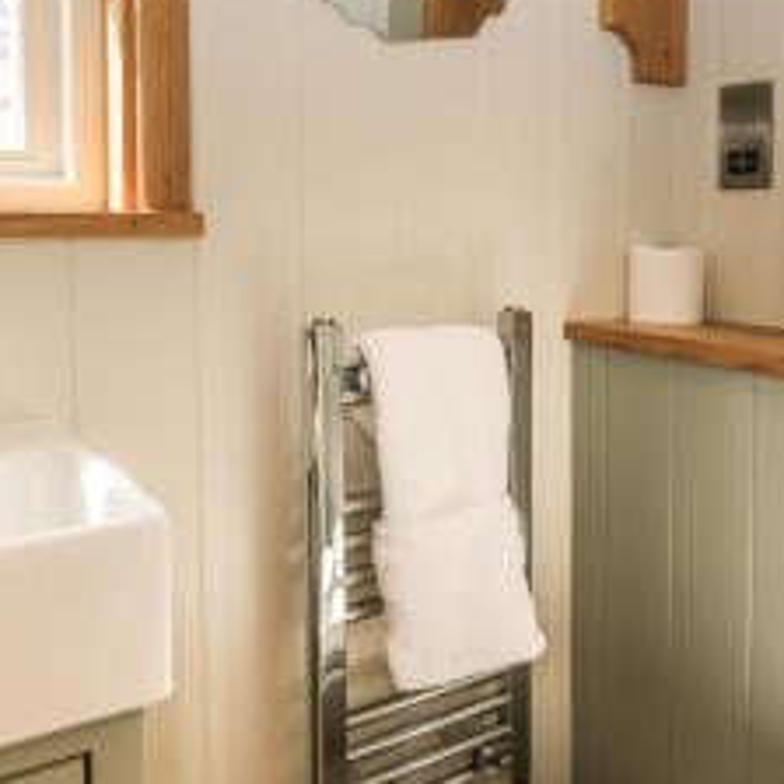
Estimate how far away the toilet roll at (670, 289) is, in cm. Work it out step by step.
Edge pixels: (665, 244), (665, 326)
Physical span ≈ 11.5 cm
Span in pixels = 326 − 244 = 82 px
Focal length ≈ 950 px
Distance = focal length × physical span / span in pixels = 950 × 11.5 / 82 = 133.2 cm
